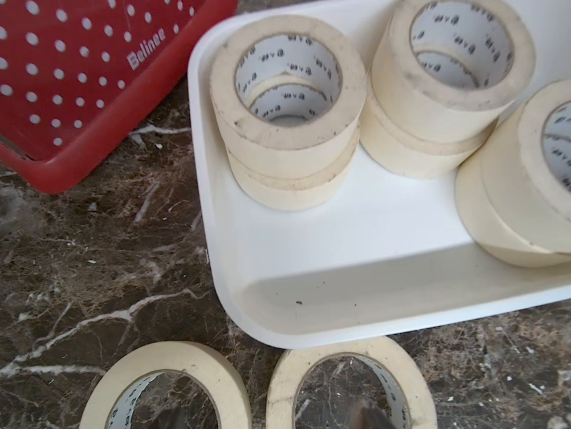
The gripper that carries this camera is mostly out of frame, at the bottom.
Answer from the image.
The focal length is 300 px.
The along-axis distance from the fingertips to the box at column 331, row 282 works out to 157 mm.
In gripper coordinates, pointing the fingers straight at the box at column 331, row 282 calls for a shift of 53 mm right and 50 mm down.
